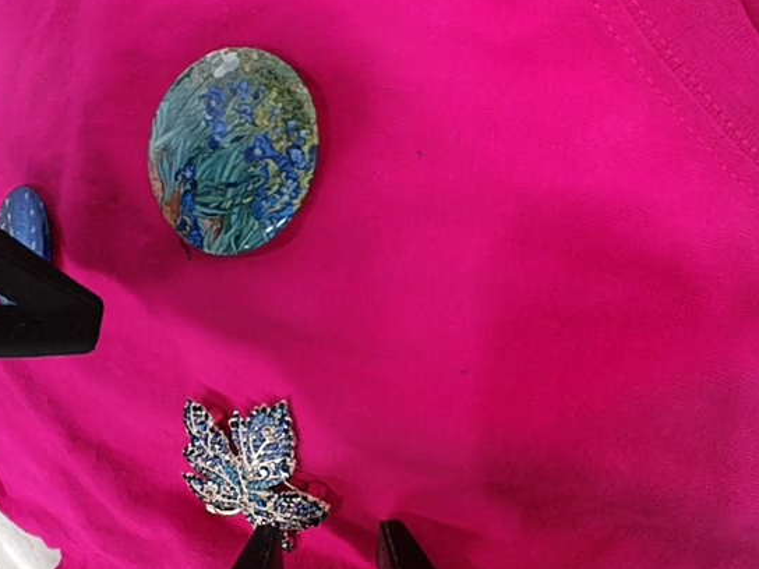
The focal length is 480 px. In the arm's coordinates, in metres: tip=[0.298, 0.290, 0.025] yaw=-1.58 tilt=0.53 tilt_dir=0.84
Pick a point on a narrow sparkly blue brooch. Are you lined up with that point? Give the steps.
Narrow sparkly blue brooch: at (242, 474)
Where the gripper would land: (330, 531)
Gap right in the picture ≈ -0.021 m
Gap up in the picture ≈ 0.011 m
Picture right, in the arm's axes = (cos(yaw), sin(yaw)) = (cos(-1.58), sin(-1.58)) = (-0.009, -1.000)
Picture up, in the arm's axes = (-sin(yaw), cos(yaw)) = (1.000, -0.009)
Move = gap right · picture right + gap up · picture up = -0.021 · (-0.009, -1.000) + 0.011 · (1.000, -0.009) = (0.011, 0.021) m
Goal = tip + move = (0.298, 0.290) + (0.011, 0.021) = (0.309, 0.311) m
Distance to move = √(0.011² + 0.021²) = 0.024 m
Lined up (within 0.02 m)? 0.024 ≥ 0.02, so no
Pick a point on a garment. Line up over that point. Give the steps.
Garment: at (502, 315)
Where the gripper would land: (330, 531)
Gap right in the picture ≈ 0.033 m
Gap up in the picture ≈ 0.049 m
Picture right, in the arm's axes = (cos(yaw), sin(yaw)) = (cos(-1.58), sin(-1.58)) = (-0.009, -1.000)
Picture up, in the arm's axes = (-sin(yaw), cos(yaw)) = (1.000, -0.009)
Move = gap right · picture right + gap up · picture up = 0.033 · (-0.009, -1.000) + 0.049 · (1.000, -0.009) = (0.049, -0.033) m
Goal = tip + move = (0.298, 0.290) + (0.049, -0.033) = (0.347, 0.257) m
Distance to move = √(0.049² + (-0.033)²) = 0.059 m
Lined up already (within 0.02 m)? 0.059 ≥ 0.02, so no
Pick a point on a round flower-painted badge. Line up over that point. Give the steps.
Round flower-painted badge: at (233, 151)
Where the gripper would land: (330, 531)
Gap right in the picture ≈ -0.017 m
Gap up in the picture ≈ 0.081 m
Picture right, in the arm's axes = (cos(yaw), sin(yaw)) = (cos(-1.58), sin(-1.58)) = (-0.009, -1.000)
Picture up, in the arm's axes = (-sin(yaw), cos(yaw)) = (1.000, -0.009)
Move = gap right · picture right + gap up · picture up = -0.017 · (-0.009, -1.000) + 0.081 · (1.000, -0.009) = (0.081, 0.016) m
Goal = tip + move = (0.298, 0.290) + (0.081, 0.016) = (0.379, 0.306) m
Distance to move = √(0.081² + 0.016²) = 0.083 m
Lined up already (within 0.02 m)? 0.083 ≥ 0.02, so no
